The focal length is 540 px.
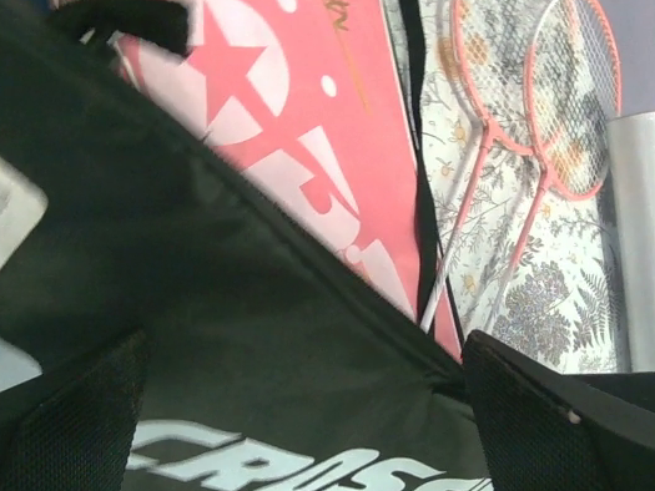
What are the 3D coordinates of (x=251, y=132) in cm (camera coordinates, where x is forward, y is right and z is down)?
(33.6, -4.8, -7.0)

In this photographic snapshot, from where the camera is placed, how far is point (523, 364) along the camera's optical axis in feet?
0.378

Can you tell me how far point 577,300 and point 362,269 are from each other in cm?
31.2

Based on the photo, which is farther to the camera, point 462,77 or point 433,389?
point 462,77

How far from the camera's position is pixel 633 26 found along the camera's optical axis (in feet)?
2.138

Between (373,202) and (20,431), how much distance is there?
32.8 centimetres

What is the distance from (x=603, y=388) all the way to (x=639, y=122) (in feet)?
1.648

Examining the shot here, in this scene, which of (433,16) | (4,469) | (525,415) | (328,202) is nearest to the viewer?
(4,469)

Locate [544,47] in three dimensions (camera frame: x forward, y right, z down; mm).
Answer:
(562, 222, -202)

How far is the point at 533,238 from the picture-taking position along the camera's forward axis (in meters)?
0.533

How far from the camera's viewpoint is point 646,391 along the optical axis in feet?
0.528

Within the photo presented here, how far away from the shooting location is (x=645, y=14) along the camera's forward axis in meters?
0.639

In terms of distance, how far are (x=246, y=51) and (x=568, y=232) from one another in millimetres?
399

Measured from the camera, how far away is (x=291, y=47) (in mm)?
364

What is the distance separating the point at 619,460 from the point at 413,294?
335mm

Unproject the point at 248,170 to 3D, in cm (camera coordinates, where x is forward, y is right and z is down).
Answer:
(33.3, -4.9, -4.6)

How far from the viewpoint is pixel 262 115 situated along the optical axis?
34.4 centimetres

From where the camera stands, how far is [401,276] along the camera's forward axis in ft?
1.319

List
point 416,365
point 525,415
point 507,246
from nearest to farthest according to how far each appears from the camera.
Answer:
point 525,415 < point 416,365 < point 507,246

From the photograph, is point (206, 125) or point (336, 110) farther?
point (336, 110)

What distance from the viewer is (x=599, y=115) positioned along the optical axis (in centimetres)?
62.9

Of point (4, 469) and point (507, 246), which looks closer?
point (4, 469)

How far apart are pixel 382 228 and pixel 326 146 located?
0.073 metres
